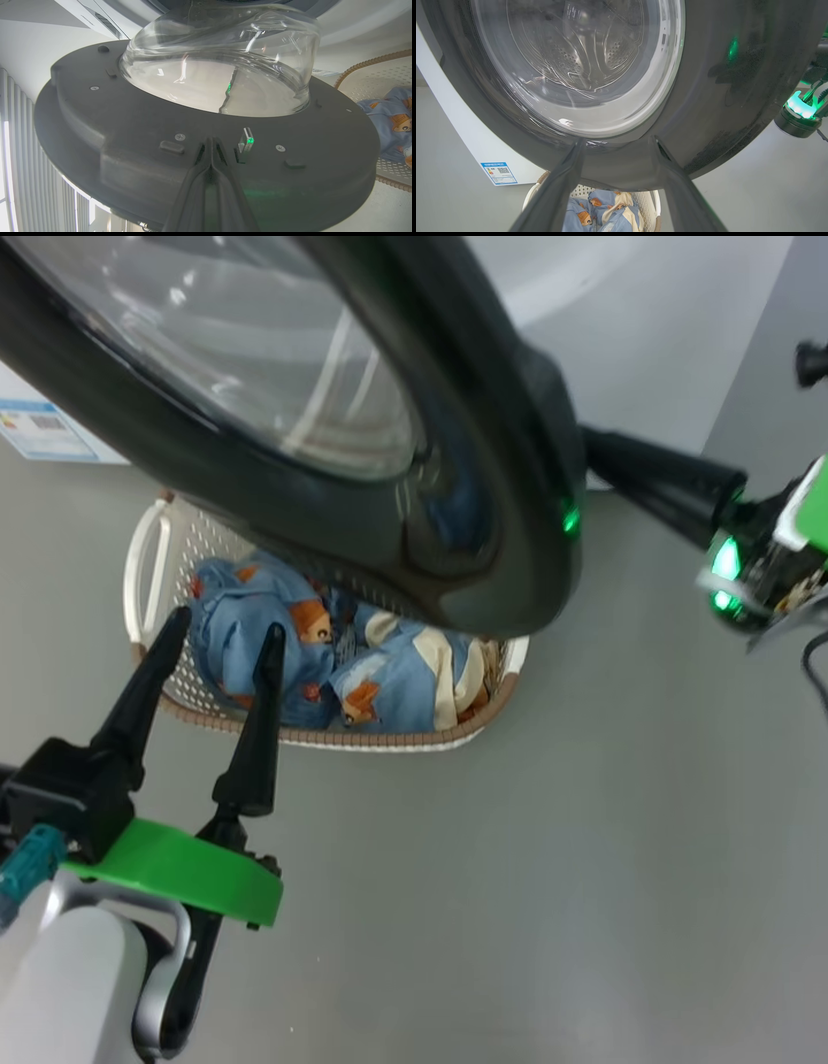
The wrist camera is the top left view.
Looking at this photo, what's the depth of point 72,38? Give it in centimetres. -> Around 114.9 cm.
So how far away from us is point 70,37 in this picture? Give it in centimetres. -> Somewhere near 114.6 cm.
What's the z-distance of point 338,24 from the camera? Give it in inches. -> That's 11.5 in.
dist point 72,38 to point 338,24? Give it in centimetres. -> 155.7 cm
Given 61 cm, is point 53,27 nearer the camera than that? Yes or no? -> No.
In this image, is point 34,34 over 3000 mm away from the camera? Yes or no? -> No.
